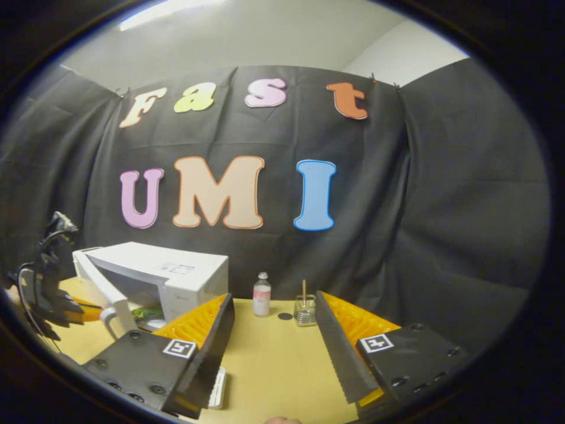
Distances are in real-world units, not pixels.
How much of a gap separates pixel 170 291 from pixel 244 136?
0.687 metres

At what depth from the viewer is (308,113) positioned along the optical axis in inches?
28.66

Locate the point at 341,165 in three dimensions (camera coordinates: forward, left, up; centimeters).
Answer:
(73.2, -24.3, 21.6)

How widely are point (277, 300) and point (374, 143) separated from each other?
89.6 centimetres

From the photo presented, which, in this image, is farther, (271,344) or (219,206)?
(219,206)

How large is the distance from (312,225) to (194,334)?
2.254 ft

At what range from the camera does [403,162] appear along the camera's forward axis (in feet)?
2.347

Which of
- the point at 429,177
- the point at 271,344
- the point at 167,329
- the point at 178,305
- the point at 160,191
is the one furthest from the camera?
the point at 160,191

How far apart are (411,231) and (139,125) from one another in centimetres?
147.5

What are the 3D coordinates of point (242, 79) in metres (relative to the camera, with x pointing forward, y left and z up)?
(0.744, 0.196, 0.791)

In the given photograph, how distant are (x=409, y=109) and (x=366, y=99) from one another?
0.234 meters

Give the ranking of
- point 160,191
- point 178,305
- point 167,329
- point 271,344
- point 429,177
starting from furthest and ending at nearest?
1. point 160,191
2. point 429,177
3. point 271,344
4. point 178,305
5. point 167,329

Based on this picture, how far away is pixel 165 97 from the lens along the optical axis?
0.722 m

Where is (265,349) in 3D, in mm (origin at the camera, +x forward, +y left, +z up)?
(408, 41, -450)

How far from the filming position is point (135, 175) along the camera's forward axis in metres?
0.689

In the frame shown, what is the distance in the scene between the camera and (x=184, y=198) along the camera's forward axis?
702 mm

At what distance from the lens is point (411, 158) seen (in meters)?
0.679

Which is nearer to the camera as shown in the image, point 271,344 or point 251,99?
point 271,344

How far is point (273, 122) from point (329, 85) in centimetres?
41.4

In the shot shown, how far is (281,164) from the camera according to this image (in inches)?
28.54

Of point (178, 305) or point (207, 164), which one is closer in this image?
point (178, 305)

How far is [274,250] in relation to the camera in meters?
0.736

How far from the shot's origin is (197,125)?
0.715 metres
